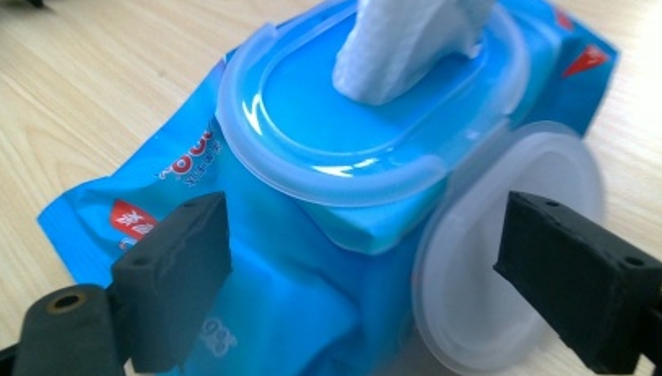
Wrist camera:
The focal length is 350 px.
(1) I'd like the distance from the camera to the white wipe at (x=412, y=38).
Solution: 9.5 cm.
(2) What's the camera depth reading for pixel (x=145, y=12)?
Solution: 26.7 cm.
(3) What's the 3D distance pixel (x=145, y=12) to the white wipe at (x=412, y=38)?
Solution: 25.5 cm.
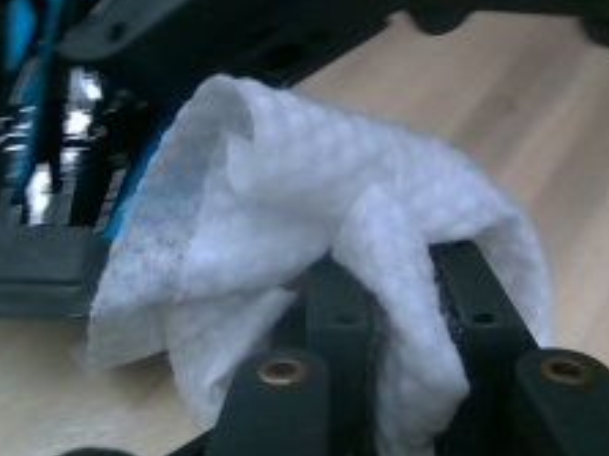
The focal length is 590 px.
(4) I'd like the distance from the camera to the white wipe at (x=301, y=211).
Solution: 7.7 cm.
(5) What's the camera depth reading for pixel (x=490, y=143)?
Solution: 13.5 cm.
(6) What's the 3D distance the white wipe at (x=301, y=211) to pixel (x=359, y=329)?
Solution: 1.7 cm.
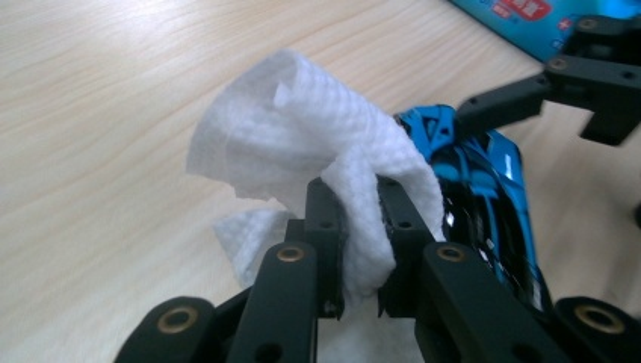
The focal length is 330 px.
(7) I'd like the distance from the camera to the crumpled white wipe at (x=303, y=136).
Solution: 9.7 cm.
(8) What's the camera depth reading for pixel (x=189, y=115)?
Solution: 16.7 cm.
(9) What's the 3D distance pixel (x=253, y=313) to the crumpled white wipe at (x=303, y=136)?
Solution: 5.7 cm.
